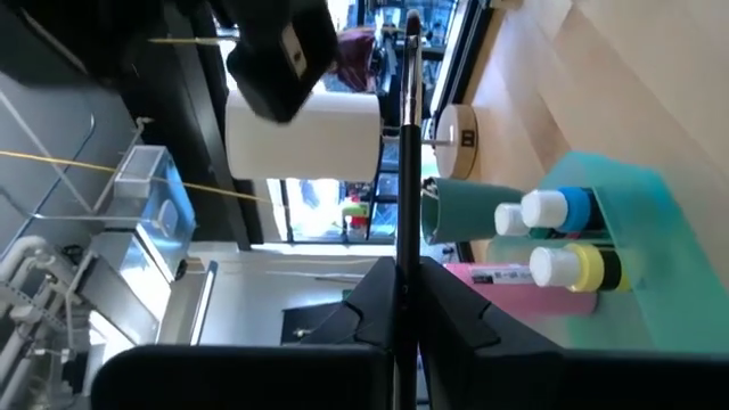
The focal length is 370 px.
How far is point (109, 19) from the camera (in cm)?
12.2
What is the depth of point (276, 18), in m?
0.134
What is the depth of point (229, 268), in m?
4.729
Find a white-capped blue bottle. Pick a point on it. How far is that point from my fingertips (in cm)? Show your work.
Where the fingertips would meet: at (402, 273), depth ≈ 11.0 cm
White-capped blue bottle: at (563, 208), depth ≈ 25.8 cm
Ahead = object depth − fingertip depth = 25.8 − 11.0 = 14.8 cm
Right of the fingertips ≈ 12.7 cm
Down from the fingertips ≈ -1.9 cm
Straight-line distance = √(ahead² + right² + down²) = √(14.8² + 12.7² + (-1.9)²) = 19.6 cm
